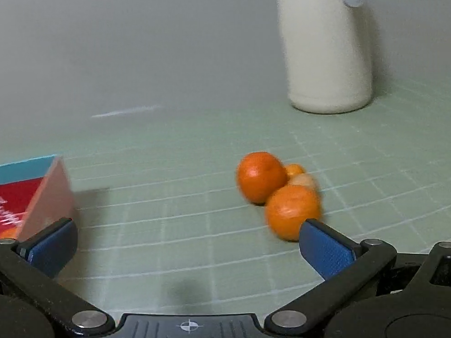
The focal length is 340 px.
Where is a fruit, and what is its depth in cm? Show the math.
Position in the image: (259, 174)
Opposite edges: (241, 192), (277, 159)
Apparent span = sqrt((277 - 241)^2 + (192 - 159)^2) = 49 px
Physical span ≈ 4.1 cm
Distance = focal length * physical span / apparent span = 340 * 4.1 / 49 = 28.4 cm
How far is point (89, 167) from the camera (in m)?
0.440
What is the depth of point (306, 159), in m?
0.348
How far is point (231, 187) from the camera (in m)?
0.328
